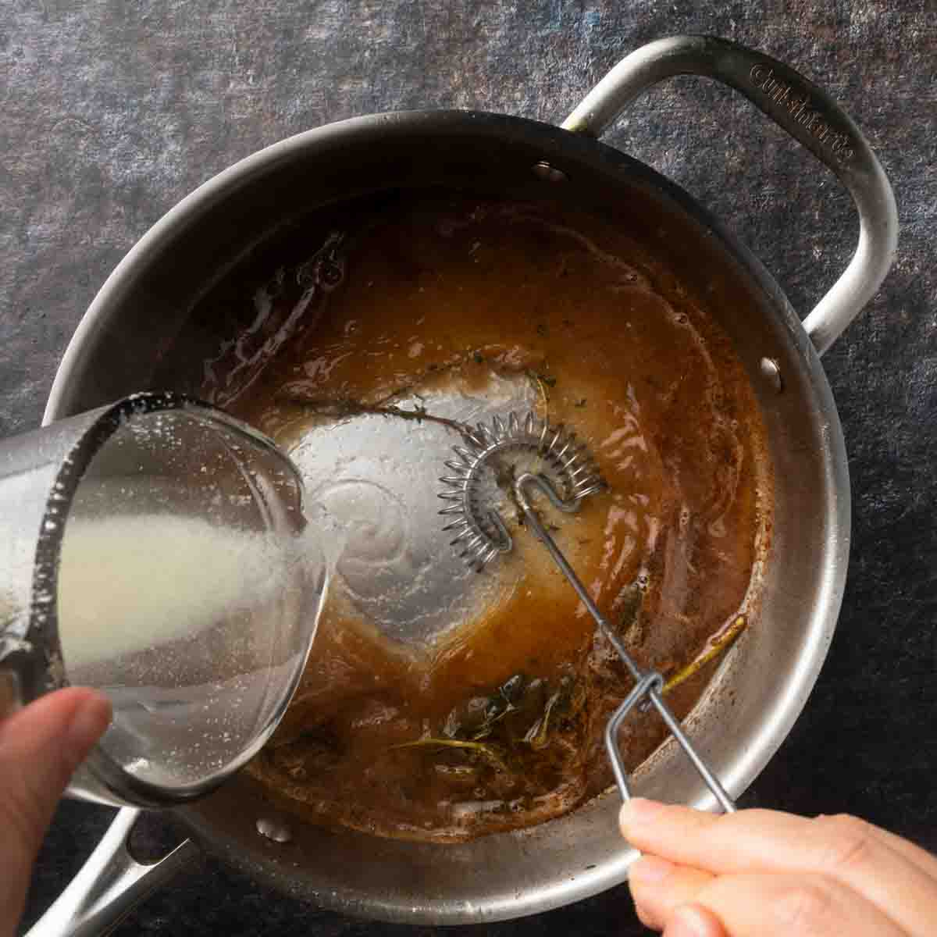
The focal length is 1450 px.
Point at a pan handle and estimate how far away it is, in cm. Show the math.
Location: (797, 122)
Edge pixels: (648, 44), (893, 254)
Span in pixels = √((893 - 648)² + (254 - 44)²) = 323 px
Actual span ≈ 10.1 cm
Depth = focal length × actual span / span in pixels = 1450 × 10.1 / 323 = 45.3 cm
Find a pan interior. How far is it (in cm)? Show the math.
Location: (710, 276)
Edge pixels: (345, 125), (626, 867)
Span in pixels = √((626 - 345)² + (867 - 125)²) = 793 px
Actual span ≈ 26.6 cm
Depth = focal length × actual span / span in pixels = 1450 × 26.6 / 793 = 48.6 cm
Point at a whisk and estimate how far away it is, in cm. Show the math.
Location: (568, 498)
Edge pixels: (481, 422), (725, 810)
Span in pixels = √((725 - 481)² + (810 - 422)²) = 458 px
Actual span ≈ 16.7 cm
Depth = focal length × actual span / span in pixels = 1450 × 16.7 / 458 = 52.9 cm
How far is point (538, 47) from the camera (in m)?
0.55
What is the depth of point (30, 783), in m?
0.36
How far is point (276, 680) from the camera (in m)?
0.44
